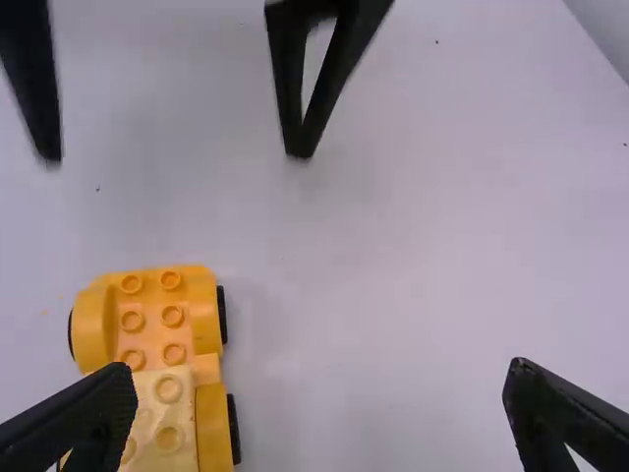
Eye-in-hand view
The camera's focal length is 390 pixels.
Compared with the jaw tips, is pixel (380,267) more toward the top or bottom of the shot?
top
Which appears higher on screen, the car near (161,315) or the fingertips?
the car near (161,315)
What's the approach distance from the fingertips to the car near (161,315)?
around 5.8 centimetres
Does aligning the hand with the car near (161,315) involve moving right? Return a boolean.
false
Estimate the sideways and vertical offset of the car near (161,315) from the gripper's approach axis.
left by 6.4 centimetres, down by 2.4 centimetres
